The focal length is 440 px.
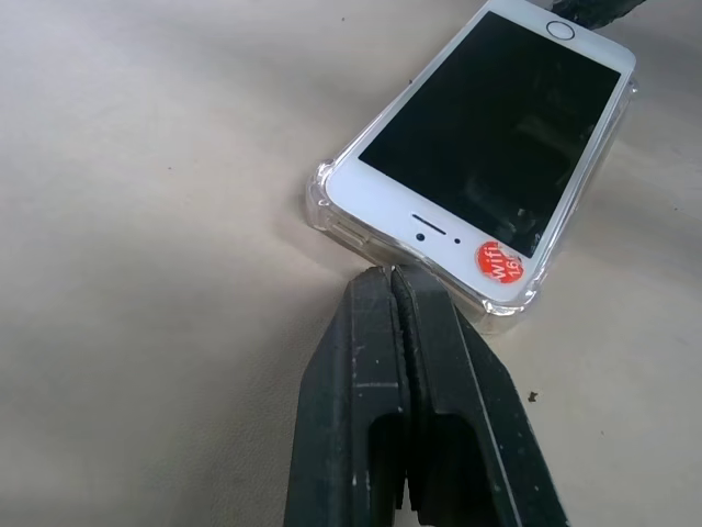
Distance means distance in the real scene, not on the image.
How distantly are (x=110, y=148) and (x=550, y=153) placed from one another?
121 mm

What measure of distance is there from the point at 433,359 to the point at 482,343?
11 mm

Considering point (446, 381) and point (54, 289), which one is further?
point (54, 289)

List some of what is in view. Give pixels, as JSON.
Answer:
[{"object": "clear phone case", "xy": [320, 204]}]

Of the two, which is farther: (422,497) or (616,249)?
(616,249)

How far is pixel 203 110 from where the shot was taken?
12.3 cm

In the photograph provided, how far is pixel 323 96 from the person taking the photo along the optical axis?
13.2cm

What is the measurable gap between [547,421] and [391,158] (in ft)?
0.24

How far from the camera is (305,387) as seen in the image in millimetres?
64

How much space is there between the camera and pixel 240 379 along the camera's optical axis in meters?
0.09

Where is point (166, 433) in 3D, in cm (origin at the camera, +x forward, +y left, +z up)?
(8.3, 3.6, -3.3)

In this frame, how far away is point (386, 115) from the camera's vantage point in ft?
0.40

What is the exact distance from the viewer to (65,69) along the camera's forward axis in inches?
4.86

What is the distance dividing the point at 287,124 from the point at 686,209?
124 mm

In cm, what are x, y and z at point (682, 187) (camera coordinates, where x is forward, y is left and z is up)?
(13.6, -10.6, 2.5)

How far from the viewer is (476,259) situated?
4.08 inches

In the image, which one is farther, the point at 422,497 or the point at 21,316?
the point at 21,316

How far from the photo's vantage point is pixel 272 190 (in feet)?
0.38
